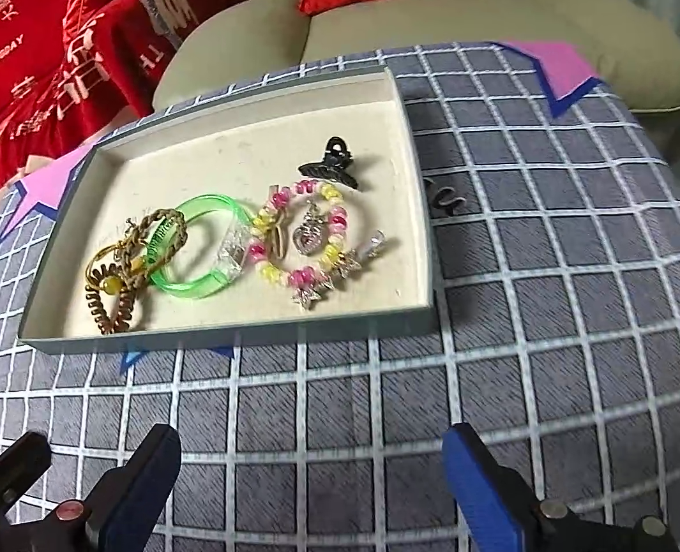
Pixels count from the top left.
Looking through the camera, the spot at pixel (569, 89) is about 0.285 metres away.
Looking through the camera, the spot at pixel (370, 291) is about 0.219 metres away.
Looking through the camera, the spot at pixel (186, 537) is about 0.166 metres away.
